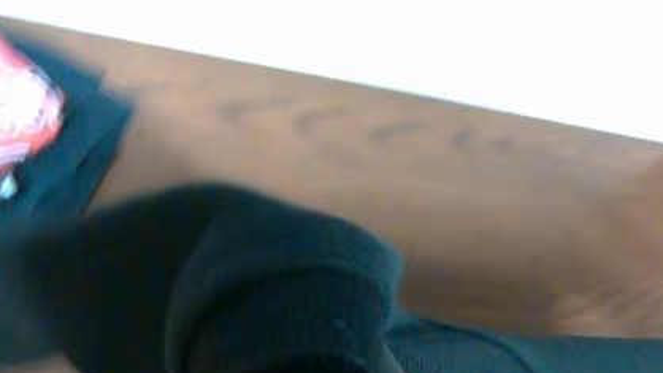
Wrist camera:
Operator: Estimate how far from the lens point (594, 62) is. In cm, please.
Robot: It's 77.5 centimeters away.
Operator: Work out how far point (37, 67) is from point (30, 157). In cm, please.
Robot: Straight line: 12.2 centimeters.
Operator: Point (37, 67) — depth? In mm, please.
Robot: 490 millimeters or so.
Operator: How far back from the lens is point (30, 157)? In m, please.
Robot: Close to 0.421 meters.
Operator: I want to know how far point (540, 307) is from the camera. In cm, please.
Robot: Roughly 65.2 centimeters from the viewpoint.
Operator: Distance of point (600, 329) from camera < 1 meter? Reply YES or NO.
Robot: YES
